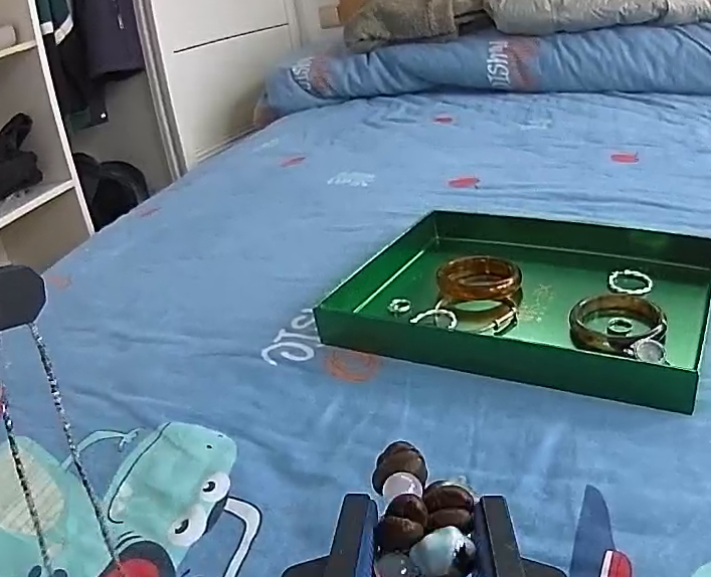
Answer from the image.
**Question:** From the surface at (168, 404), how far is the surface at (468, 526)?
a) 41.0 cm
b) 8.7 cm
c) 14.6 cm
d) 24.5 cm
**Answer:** a)

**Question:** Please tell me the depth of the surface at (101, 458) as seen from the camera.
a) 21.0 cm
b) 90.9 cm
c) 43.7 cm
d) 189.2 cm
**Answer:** c)

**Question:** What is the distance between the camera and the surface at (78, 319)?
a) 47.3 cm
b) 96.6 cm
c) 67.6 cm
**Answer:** c)

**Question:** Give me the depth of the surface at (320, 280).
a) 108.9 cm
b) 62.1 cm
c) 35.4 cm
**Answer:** b)

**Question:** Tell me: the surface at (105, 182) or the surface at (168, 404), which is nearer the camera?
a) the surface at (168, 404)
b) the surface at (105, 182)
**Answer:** a)

